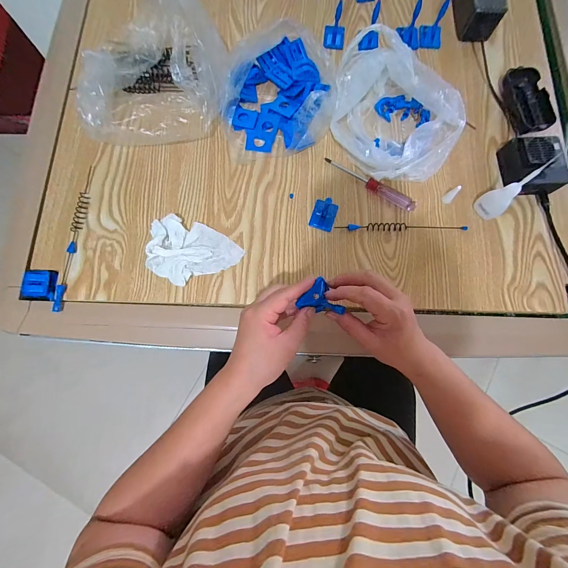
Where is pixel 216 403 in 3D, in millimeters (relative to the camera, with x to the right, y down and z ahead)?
(-69, 121, 290)

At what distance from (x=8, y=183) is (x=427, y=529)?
2167 mm

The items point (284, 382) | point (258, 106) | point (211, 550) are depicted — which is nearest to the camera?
point (211, 550)

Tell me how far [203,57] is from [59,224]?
0.318 metres

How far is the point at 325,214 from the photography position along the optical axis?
413 millimetres

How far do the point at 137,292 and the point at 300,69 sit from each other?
42.9 cm

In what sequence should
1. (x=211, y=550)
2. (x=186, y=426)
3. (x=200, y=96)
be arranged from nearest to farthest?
(x=211, y=550)
(x=186, y=426)
(x=200, y=96)

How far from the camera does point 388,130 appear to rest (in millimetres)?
459

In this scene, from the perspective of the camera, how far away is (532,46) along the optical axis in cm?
48.5

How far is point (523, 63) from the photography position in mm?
476

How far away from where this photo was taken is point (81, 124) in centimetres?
45.0

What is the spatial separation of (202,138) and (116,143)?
134mm

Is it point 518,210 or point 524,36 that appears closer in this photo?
point 518,210

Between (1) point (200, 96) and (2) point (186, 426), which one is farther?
(1) point (200, 96)

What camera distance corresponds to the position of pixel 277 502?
0.221m

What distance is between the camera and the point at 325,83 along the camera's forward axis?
0.453 metres

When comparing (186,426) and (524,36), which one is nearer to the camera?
(186,426)

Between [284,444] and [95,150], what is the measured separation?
50.2cm

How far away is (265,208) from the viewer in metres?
0.428

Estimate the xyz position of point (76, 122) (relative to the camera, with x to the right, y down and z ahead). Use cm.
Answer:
(-33.2, -25.7, 45.6)

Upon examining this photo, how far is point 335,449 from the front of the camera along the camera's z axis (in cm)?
31.5

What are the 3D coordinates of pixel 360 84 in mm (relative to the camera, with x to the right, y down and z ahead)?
(118, -307, 440)

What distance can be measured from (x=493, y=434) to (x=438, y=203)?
310 millimetres
